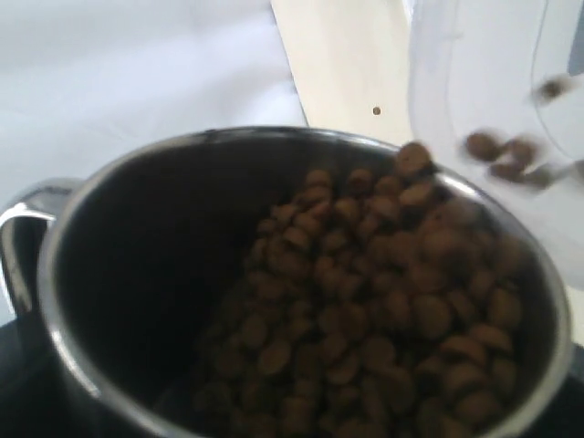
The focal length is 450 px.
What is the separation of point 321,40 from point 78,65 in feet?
0.90

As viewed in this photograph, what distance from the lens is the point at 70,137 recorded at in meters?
0.51

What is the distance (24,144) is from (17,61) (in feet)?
0.30

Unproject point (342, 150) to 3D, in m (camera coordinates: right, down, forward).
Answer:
(0.014, -0.013, 0.118)

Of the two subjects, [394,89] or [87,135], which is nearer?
[394,89]

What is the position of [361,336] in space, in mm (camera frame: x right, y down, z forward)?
(13, 25, 81)

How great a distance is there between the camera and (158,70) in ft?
1.78

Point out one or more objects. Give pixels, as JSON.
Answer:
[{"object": "tilted mug", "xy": [128, 265]}]

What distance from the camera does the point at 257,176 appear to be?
0.395 ft

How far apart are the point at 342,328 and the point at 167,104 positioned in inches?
19.79

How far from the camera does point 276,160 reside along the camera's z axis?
120 millimetres

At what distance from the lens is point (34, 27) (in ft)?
1.65

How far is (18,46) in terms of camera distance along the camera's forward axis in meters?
0.50

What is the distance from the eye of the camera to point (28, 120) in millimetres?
494

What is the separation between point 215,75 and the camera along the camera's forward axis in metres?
0.56

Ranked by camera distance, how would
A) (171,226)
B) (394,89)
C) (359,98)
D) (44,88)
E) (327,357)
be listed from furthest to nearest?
(44,88) > (359,98) > (394,89) > (171,226) > (327,357)

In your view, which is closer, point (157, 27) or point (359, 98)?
point (359, 98)
